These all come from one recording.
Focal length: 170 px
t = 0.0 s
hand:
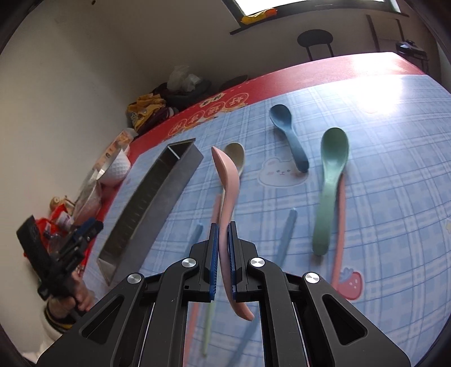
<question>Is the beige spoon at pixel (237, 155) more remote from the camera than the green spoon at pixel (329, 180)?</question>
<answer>yes</answer>
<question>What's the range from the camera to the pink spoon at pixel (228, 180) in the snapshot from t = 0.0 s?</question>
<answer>13 cm</answer>
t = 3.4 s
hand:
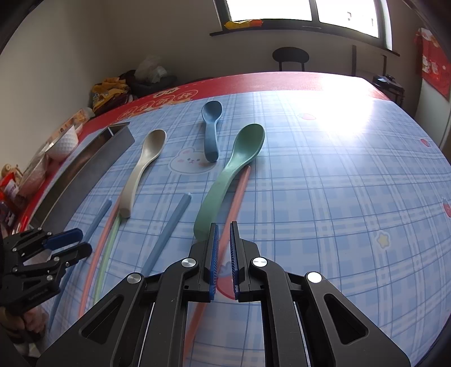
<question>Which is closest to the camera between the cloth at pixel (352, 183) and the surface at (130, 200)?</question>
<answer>the cloth at pixel (352, 183)</answer>
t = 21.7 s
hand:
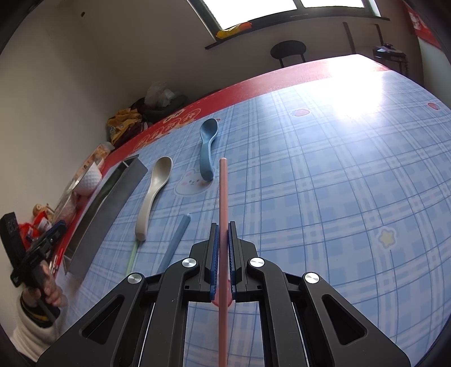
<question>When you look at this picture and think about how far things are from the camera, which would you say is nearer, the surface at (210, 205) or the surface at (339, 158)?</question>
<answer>the surface at (339, 158)</answer>
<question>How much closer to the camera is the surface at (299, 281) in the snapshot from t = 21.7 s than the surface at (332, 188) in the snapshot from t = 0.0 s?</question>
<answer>7 cm</answer>
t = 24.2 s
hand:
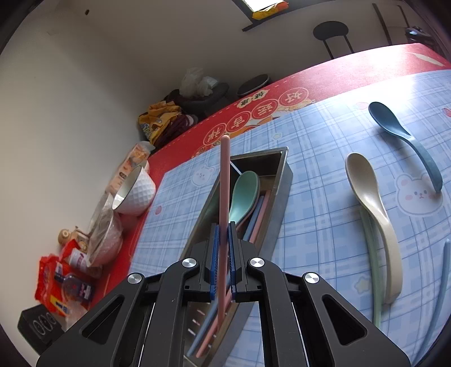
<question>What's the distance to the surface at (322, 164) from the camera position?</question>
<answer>19 cm</answer>
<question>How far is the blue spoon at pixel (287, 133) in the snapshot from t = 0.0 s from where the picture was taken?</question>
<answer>21 cm</answer>
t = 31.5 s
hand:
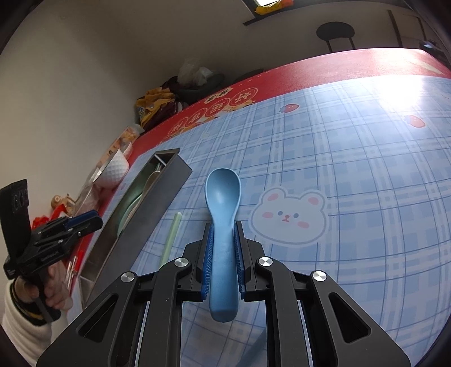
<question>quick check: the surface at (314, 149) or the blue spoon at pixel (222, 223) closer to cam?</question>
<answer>the blue spoon at pixel (222, 223)</answer>
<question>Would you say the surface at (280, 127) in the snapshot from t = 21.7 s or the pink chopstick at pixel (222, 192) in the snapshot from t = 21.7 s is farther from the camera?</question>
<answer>the surface at (280, 127) in the snapshot from t = 21.7 s</answer>
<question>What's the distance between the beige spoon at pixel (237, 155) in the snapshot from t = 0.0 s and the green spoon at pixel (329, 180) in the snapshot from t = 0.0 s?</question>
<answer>14 cm</answer>
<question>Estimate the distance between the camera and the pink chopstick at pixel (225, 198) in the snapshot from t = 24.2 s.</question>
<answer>12 cm</answer>
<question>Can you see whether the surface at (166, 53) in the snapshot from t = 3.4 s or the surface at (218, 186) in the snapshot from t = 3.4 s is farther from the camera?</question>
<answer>the surface at (166, 53) in the snapshot from t = 3.4 s</answer>
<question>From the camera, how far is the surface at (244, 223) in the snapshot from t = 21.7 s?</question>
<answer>15 cm</answer>
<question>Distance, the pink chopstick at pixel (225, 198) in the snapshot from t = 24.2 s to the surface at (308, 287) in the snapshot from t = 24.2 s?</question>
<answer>8 cm</answer>
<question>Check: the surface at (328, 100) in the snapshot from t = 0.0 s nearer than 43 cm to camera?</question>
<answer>yes</answer>
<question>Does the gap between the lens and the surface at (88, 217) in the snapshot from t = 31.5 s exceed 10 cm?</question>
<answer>yes</answer>
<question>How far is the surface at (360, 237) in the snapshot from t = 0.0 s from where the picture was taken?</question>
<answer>11 cm</answer>
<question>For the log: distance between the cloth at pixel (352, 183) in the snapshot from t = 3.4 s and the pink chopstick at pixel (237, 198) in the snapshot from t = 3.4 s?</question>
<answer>12 cm</answer>
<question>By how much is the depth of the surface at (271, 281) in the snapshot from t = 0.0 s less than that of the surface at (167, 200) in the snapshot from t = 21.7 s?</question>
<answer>17 cm</answer>
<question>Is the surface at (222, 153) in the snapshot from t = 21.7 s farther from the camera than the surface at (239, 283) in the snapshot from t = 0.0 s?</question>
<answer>yes</answer>
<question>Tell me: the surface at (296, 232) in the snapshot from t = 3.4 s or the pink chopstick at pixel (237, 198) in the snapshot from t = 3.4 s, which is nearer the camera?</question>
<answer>the surface at (296, 232) in the snapshot from t = 3.4 s</answer>
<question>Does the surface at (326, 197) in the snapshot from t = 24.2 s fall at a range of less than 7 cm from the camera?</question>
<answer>no</answer>
